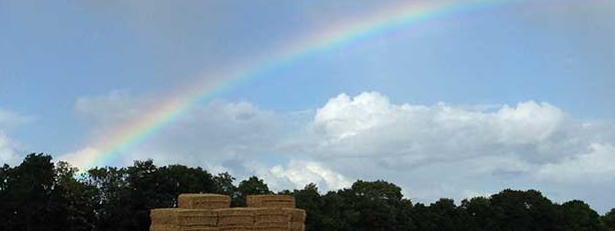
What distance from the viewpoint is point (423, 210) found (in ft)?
234

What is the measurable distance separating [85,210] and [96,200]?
1172 millimetres

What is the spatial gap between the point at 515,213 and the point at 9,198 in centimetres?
3684

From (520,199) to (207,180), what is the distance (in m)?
24.8

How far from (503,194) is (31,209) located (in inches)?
1386

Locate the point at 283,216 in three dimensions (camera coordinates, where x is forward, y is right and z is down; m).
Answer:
(34.34, -0.88, 3.87)

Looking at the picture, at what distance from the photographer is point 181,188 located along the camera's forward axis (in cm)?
6379

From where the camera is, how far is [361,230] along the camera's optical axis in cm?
6810

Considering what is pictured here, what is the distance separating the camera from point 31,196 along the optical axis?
60896 mm

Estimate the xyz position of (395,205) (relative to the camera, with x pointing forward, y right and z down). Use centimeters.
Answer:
(7036, 698, 715)

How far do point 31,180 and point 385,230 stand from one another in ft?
84.1

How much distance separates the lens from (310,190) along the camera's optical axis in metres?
70.4

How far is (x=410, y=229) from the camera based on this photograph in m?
68.7

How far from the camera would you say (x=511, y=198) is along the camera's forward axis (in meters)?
70.2

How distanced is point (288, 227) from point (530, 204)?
132ft

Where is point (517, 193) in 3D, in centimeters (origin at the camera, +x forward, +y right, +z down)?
(7049, 1697, 630)

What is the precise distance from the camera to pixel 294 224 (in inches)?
1367

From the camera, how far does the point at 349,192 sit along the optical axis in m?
71.0
